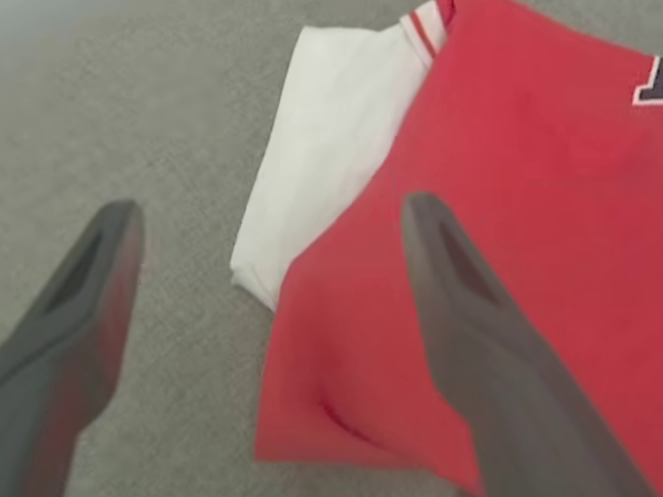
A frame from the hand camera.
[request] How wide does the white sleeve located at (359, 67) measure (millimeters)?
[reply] approx. 46 millimetres
